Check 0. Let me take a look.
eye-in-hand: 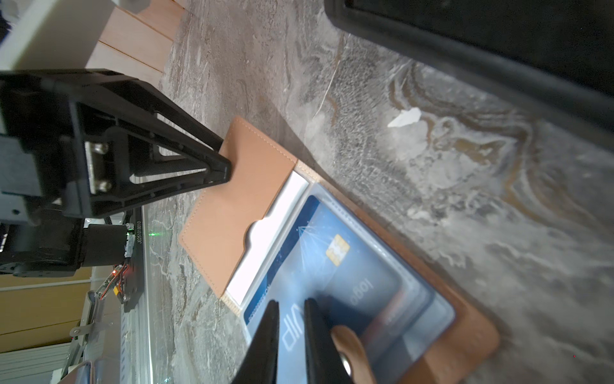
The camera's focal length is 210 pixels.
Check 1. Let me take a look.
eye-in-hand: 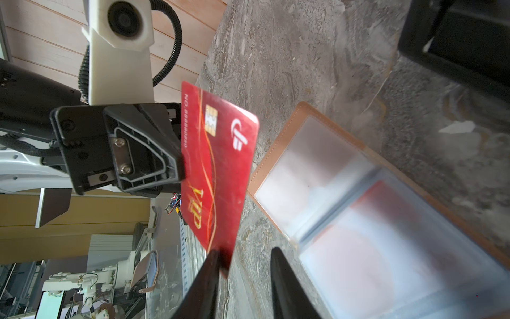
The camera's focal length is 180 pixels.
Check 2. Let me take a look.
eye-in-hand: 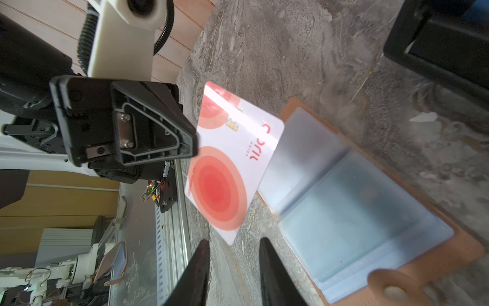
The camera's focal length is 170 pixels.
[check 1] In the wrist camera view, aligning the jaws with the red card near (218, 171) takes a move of 1 centimeter to the left and 5 centimeters up.
